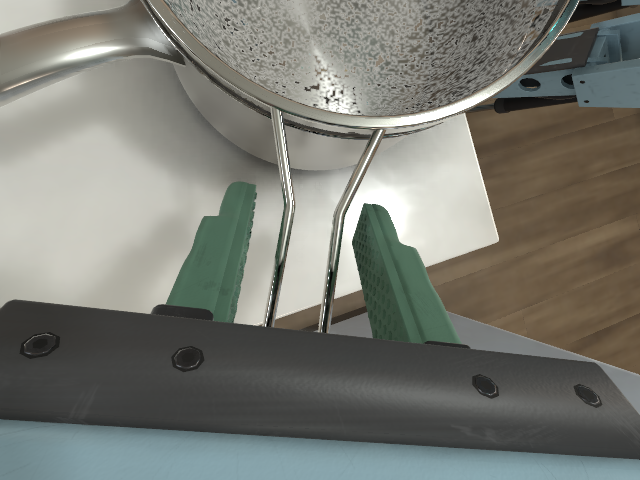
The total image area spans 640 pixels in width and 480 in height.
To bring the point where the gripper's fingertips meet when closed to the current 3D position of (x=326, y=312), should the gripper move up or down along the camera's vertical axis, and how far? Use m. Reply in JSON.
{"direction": "down", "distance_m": 0.036}

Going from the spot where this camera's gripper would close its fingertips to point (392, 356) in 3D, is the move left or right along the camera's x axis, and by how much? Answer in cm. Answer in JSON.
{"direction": "right", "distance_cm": 1.8}

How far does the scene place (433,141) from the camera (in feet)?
0.837

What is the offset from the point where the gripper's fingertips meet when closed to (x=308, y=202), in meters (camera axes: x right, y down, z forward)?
(-0.002, -0.014, 0.084)

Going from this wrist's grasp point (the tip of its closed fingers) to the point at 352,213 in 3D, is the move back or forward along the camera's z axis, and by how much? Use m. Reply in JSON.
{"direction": "forward", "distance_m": 0.090}

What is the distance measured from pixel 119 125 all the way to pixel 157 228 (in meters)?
0.063

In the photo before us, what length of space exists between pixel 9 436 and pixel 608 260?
5.793 feet

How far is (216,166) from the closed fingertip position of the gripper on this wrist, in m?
0.098

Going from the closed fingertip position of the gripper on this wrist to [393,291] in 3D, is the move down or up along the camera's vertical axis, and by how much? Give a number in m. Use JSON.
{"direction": "down", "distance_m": 0.025}

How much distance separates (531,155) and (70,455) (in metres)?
1.549

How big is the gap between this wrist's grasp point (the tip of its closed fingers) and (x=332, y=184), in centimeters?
9.2

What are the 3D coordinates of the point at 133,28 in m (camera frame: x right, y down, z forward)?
(-0.072, -0.082, 0.143)

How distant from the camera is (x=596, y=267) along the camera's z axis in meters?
1.390

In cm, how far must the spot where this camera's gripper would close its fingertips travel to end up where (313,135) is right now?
3.4

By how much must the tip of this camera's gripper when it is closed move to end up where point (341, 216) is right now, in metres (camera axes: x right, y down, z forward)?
(0.013, 0.002, -0.020)

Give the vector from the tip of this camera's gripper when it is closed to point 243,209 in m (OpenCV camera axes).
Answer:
(-0.020, 0.000, -0.027)

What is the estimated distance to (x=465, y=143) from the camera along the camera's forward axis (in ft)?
0.854

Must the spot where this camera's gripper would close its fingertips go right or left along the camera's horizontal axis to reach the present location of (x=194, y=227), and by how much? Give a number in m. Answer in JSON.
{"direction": "left", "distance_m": 0.070}

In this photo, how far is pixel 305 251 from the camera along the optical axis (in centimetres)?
23.6

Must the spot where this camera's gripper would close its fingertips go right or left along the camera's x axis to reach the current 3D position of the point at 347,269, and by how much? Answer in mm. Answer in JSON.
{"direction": "right", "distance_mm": 23}
